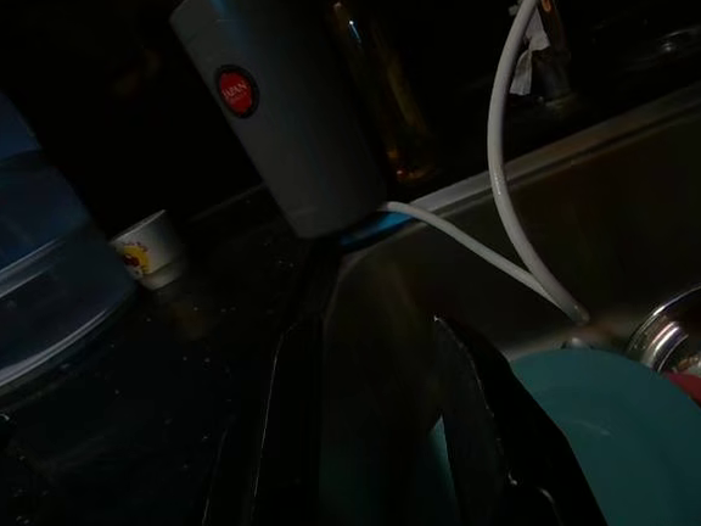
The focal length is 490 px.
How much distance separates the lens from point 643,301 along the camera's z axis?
0.500 metres

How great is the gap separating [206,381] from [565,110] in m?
0.431

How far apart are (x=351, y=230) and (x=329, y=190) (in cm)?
5.9

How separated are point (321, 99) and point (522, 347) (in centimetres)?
33.5

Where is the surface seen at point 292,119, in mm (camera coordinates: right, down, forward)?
(-55, -136, 459)

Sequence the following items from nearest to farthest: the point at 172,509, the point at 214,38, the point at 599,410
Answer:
1. the point at 172,509
2. the point at 599,410
3. the point at 214,38

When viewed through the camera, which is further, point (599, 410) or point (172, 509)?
point (599, 410)

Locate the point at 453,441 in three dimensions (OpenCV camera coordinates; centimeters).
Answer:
(1.8, 3.1, 8.5)

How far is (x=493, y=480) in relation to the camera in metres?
0.067

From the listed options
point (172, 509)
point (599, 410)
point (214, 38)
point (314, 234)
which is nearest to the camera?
point (172, 509)

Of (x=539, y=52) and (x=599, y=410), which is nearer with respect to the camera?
(x=599, y=410)

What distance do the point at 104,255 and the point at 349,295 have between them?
361 mm

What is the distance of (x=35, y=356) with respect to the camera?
560 mm

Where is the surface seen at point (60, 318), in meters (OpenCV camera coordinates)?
(-0.353, 0.067, 0.583)

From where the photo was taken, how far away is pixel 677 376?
1.132ft

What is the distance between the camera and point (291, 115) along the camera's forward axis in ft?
1.499

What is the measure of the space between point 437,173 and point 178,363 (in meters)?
0.331

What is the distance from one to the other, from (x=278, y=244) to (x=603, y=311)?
1.180 ft

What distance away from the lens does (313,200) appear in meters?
0.494

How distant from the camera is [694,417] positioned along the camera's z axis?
28.6 cm

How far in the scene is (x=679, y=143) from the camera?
0.444 m

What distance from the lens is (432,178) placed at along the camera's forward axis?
53.4cm

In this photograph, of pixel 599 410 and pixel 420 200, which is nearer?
pixel 599 410
